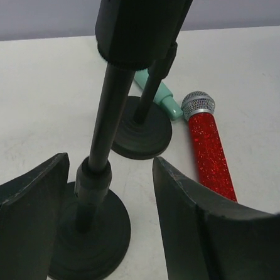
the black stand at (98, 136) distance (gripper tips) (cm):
3
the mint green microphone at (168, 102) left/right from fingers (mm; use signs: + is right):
+81
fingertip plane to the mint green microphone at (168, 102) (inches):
8
